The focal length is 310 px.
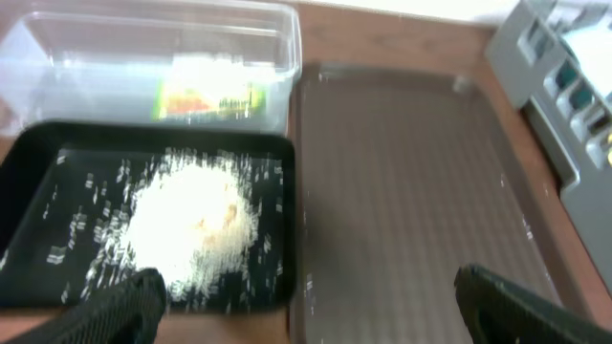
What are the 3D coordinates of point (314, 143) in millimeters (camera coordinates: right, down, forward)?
(7, -36, 392)

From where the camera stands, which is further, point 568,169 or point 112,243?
point 568,169

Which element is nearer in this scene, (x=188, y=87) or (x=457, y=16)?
(x=188, y=87)

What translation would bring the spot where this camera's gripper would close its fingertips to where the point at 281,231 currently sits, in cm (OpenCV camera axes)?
(-2.7, 2.7, 22.7)

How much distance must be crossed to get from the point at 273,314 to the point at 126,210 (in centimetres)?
18.0

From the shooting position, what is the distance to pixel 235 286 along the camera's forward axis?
0.29m

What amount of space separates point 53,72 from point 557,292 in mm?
546

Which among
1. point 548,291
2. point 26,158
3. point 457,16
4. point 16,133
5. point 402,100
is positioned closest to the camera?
point 26,158

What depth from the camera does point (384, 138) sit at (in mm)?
414

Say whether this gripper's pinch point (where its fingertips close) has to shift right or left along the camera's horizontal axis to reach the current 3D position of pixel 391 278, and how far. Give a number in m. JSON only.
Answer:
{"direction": "right", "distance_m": 0.084}

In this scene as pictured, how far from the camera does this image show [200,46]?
16.54 inches

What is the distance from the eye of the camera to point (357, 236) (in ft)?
1.09

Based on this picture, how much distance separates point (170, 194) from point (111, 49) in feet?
0.78

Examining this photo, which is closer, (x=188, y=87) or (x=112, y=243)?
(x=112, y=243)

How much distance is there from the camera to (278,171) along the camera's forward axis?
0.36m

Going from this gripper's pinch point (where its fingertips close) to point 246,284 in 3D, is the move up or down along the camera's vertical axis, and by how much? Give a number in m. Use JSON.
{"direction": "down", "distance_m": 0.071}

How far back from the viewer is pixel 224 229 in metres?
0.31

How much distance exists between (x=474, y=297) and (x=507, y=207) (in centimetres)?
35.7

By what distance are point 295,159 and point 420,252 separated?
0.17 meters

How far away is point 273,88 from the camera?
0.32m

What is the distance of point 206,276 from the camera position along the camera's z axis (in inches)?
11.34

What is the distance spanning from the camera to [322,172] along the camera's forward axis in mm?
370

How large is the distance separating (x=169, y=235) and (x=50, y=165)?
0.16m

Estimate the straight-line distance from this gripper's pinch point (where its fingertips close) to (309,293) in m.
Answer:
0.21

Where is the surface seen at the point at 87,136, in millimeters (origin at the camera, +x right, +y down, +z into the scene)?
(-239, -40, 333)

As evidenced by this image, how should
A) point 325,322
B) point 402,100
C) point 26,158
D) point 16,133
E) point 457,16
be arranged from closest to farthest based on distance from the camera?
point 325,322 → point 26,158 → point 16,133 → point 402,100 → point 457,16

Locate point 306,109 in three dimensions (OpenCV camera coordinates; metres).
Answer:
(-0.003, -0.086, 0.423)
